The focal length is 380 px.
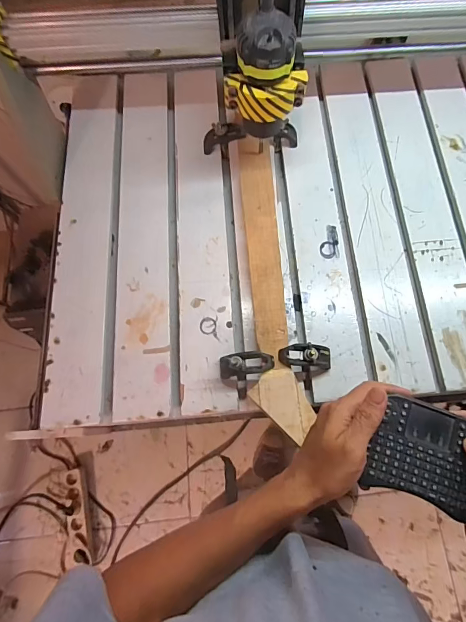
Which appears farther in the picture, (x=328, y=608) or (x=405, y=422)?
(x=405, y=422)

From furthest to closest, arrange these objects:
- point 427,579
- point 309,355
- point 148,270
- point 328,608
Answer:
point 427,579 → point 148,270 → point 309,355 → point 328,608

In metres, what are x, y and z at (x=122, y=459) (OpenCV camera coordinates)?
(-0.364, 0.488, 1.346)

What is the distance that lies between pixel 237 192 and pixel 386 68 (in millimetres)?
440

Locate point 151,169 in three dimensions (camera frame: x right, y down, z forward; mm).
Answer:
(-153, -273, 723)

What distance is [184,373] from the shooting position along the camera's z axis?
2.017ft

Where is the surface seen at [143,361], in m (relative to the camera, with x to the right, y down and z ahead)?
(-0.139, 0.077, 0.621)

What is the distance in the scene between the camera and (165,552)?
36.6 centimetres

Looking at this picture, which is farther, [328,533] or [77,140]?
[77,140]

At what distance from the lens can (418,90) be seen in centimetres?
73.8

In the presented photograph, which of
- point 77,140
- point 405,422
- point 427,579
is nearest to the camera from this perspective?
point 405,422

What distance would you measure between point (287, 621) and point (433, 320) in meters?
0.495

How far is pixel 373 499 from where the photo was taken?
1.258 m

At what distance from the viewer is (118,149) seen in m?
0.743

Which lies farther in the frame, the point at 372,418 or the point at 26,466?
the point at 26,466

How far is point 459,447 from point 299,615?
221 millimetres

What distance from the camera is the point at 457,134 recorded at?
700 millimetres

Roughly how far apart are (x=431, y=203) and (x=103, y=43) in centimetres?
65.0

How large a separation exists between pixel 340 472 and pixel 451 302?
1.343 feet

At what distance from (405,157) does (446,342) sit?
356 mm

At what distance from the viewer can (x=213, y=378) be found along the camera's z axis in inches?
24.05

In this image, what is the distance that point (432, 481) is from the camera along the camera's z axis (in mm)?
376

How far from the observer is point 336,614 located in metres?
0.327
